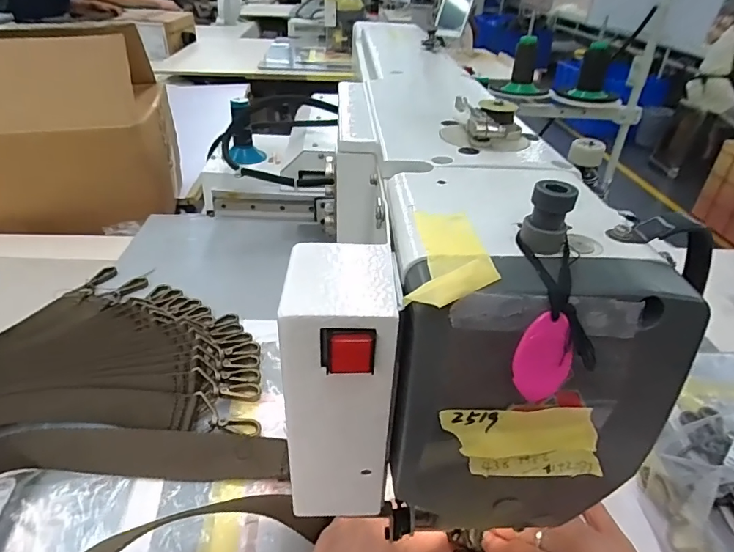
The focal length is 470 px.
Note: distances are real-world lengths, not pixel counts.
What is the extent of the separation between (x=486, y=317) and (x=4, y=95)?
780 millimetres

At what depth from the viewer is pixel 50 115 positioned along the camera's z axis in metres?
0.669

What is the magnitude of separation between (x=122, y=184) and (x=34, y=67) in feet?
0.613

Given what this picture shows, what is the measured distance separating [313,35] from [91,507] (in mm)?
2357

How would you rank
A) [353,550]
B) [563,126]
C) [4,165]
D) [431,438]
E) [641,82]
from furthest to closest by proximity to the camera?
[563,126] > [641,82] > [4,165] > [353,550] > [431,438]

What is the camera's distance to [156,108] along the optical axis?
30.40 inches

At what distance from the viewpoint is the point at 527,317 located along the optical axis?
0.543 ft

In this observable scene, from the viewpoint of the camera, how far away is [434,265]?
17.5 centimetres

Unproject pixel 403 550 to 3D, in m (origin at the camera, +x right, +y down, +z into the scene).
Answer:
(0.022, 0.164, 0.280)

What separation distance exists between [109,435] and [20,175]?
51.2 cm

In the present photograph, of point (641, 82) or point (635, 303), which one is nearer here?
point (635, 303)

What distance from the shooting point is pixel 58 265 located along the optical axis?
0.601 meters

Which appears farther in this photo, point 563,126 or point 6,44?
point 563,126

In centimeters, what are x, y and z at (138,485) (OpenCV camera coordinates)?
(-17.7, 16.3, 36.2)

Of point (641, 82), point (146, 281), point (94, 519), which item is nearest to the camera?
point (94, 519)

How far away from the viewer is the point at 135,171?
0.703 metres

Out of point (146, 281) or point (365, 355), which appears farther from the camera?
point (146, 281)

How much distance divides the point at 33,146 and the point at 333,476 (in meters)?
0.714

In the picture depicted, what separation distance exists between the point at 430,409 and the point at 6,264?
64.9 centimetres

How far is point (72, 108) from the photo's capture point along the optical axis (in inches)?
26.47

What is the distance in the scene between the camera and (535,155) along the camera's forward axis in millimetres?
272

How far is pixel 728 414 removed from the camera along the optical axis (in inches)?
17.27

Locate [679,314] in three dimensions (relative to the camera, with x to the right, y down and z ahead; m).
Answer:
(0.112, 0.014, 0.169)
